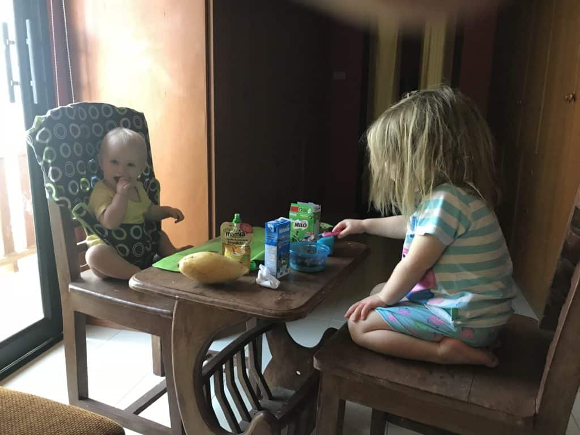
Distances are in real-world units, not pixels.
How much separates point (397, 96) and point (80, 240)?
10.3 feet

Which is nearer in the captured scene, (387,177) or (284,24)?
(387,177)

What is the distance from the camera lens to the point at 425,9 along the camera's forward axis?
420 centimetres

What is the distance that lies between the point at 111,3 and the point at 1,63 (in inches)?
20.0

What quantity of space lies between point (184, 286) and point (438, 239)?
57cm

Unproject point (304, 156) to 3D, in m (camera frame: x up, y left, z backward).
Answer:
(0.46, -0.11, -3.60)

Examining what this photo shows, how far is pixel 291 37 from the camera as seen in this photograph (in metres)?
3.09

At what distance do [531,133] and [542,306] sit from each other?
42.2 inches

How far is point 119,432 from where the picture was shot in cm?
81

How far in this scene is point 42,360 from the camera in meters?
2.01

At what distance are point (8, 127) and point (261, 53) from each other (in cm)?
125

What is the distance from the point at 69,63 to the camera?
2137mm

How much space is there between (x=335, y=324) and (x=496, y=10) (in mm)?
3319

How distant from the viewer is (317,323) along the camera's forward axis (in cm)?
237

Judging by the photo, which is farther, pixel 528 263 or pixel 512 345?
pixel 528 263

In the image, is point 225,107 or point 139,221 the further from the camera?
point 225,107

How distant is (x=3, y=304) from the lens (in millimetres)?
2316

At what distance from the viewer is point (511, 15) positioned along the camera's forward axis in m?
3.78

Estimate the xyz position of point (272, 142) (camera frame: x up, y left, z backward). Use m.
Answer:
(0.44, 0.10, -2.82)

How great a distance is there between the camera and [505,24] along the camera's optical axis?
393 centimetres

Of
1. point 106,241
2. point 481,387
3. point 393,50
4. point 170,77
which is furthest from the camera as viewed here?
point 393,50

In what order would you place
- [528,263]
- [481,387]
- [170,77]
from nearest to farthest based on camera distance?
[481,387] → [170,77] → [528,263]

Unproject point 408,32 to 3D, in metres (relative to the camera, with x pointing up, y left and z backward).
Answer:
(1.69, -1.08, -4.36)
